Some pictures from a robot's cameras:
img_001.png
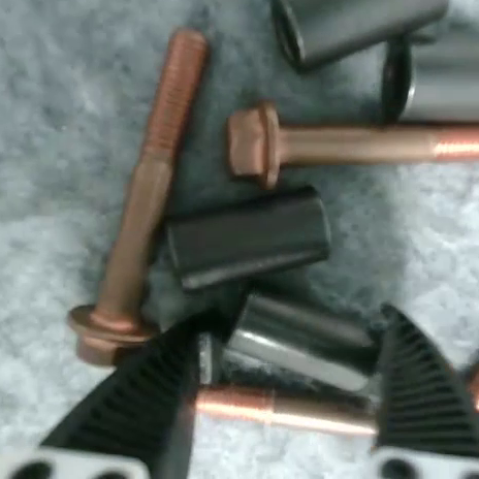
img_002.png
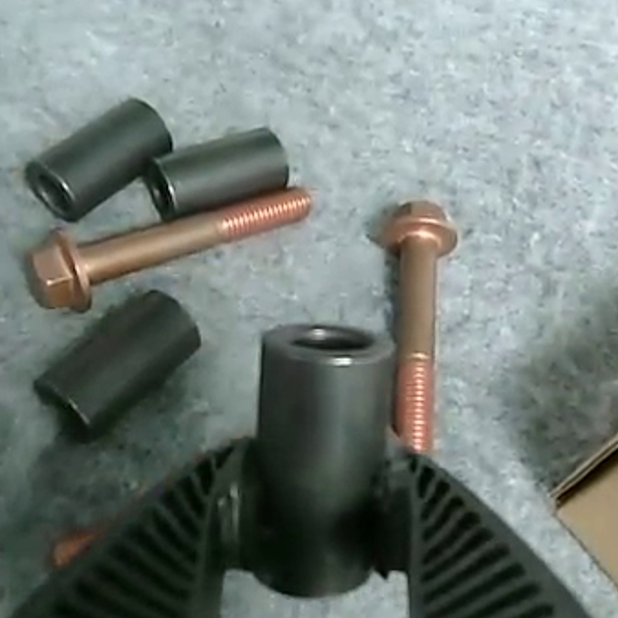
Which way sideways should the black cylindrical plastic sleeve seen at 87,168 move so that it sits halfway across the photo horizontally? right
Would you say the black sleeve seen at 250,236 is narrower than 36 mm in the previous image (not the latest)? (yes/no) Yes.
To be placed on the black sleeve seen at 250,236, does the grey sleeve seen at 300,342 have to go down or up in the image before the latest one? up
